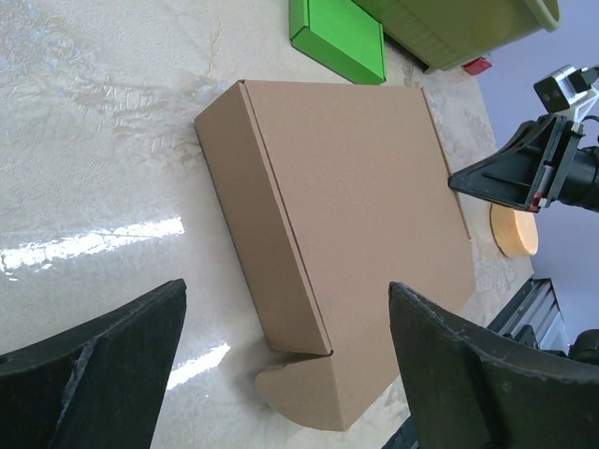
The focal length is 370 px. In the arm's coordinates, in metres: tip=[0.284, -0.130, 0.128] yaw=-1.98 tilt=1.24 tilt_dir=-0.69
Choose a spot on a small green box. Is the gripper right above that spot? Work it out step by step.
Small green box: pixel (333, 32)
Spot straight below the gripper: (173, 306)
Offset right in the image: about 0.123 m
Offset up in the image: about 0.282 m
Image right, in the arm's axes = (cos(yaw), sin(yaw)) = (cos(-1.98), sin(-1.98)) = (-0.398, -0.917)
Image up, in the arm's axes = (-sin(yaw), cos(yaw)) = (0.917, -0.398)
Move = offset right * image right + offset up * image up = 0.123 * (-0.398, -0.917) + 0.282 * (0.917, -0.398) = (0.210, -0.225) m
Goal = tip + move = (0.284, -0.130) + (0.210, -0.225) = (0.494, -0.355) m
Distance to move = sqrt(0.210^2 + (-0.225)^2) = 0.308 m
Lined up (within 0.02 m)? 0.308 >= 0.02, so no
